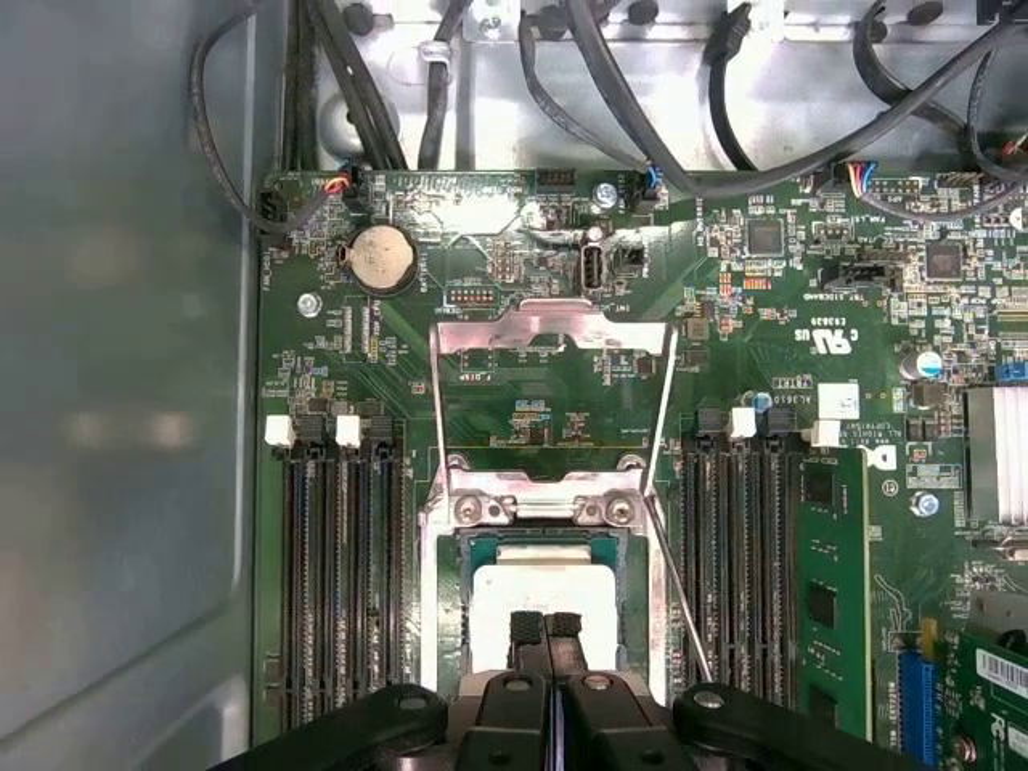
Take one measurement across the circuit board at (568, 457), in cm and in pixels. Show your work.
Actual size: about 22.4 cm
Edge pixels: (257, 453), (967, 463)
Size in the image = sqrt((967 - 257)^2 + (463 - 453)^2) = 710 px
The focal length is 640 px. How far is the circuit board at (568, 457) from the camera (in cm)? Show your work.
Distance from the camera = focal length * actual size / size in the image = 640 * 22.4 / 710 = 20.2 cm
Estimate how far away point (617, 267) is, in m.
0.20
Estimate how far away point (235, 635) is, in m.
0.19
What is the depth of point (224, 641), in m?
0.18
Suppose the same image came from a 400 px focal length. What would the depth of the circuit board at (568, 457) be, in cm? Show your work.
Distance from the camera = focal length * actual size / size in the image = 400 * 22.4 / 710 = 12.6 cm
